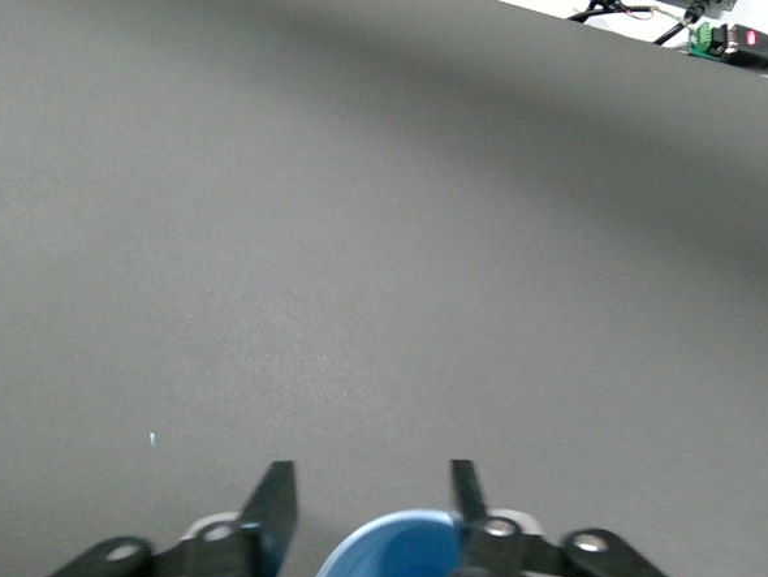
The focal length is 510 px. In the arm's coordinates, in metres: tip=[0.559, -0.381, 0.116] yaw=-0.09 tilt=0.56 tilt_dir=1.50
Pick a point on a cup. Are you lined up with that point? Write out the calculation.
Cup: pixel (388, 573)
Spot straight below the gripper: (376, 512)
Gap right in the image ≈ 0.003 m
Gap up in the image ≈ -0.020 m
Image right, in the arm's axes = (cos(yaw), sin(yaw)) = (cos(-0.09), sin(-0.09)) = (0.996, -0.090)
Image up, in the arm's axes = (-sin(yaw), cos(yaw)) = (0.090, 0.996)
Move = gap right × image right + gap up × image up = 0.003 × (0.996, -0.090) + (-0.020) × (0.090, 0.996) = (0.001, -0.020) m
Target = tip + move = (0.559, -0.381) + (0.001, -0.020) = (0.560, -0.401) m
Length of the move = √(0.001² + (-0.020)²) = 0.02002 m
Lined up (within 0.02 m)? 0.02002 ≥ 0.02, so no
